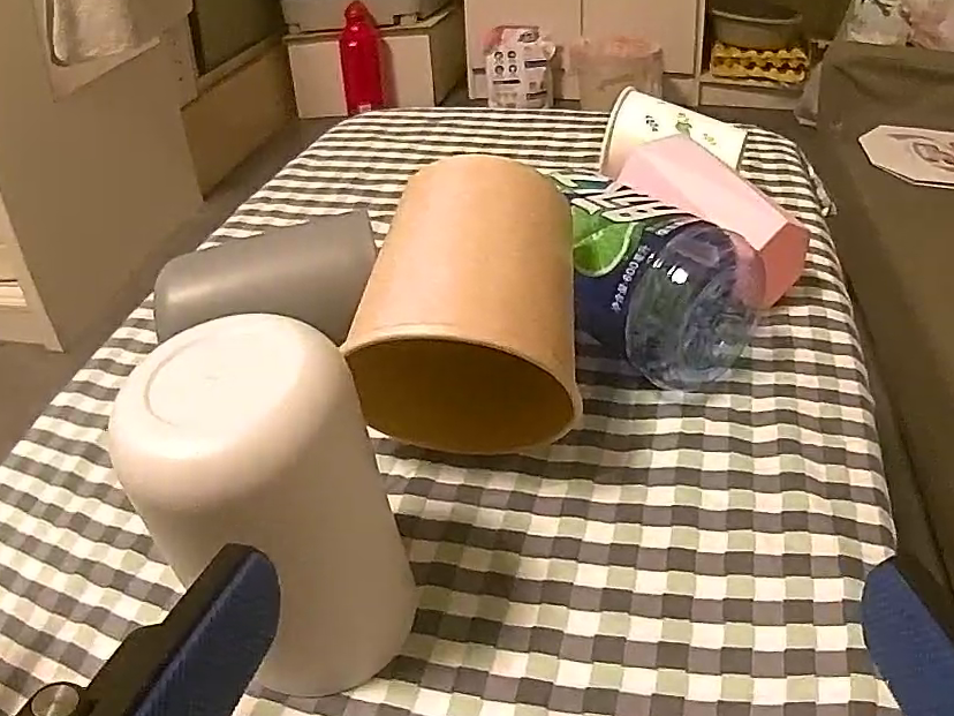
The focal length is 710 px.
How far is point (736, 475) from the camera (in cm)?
26.6
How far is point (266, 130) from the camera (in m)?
1.94
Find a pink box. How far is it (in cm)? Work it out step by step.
Pixel: (673, 170)
Opposite edges: (644, 145), (797, 278)
Apparent span = sqrt((797 - 644)**2 + (278 - 145)**2) = 203 px
Actual span ~ 10.8 cm
Distance from the camera = focal length * actual span / apparent span = 710 * 10.8 / 203 = 37.8 cm
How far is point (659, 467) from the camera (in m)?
0.27
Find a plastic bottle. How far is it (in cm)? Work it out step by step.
Pixel: (666, 285)
Opposite edges: (621, 358), (679, 214)
Apparent span = sqrt((679 - 621)**2 + (358 - 214)**2) = 155 px
Actual span ~ 6.4 cm
Distance from the camera = focal length * actual span / apparent span = 710 * 6.4 / 155 = 29.3 cm
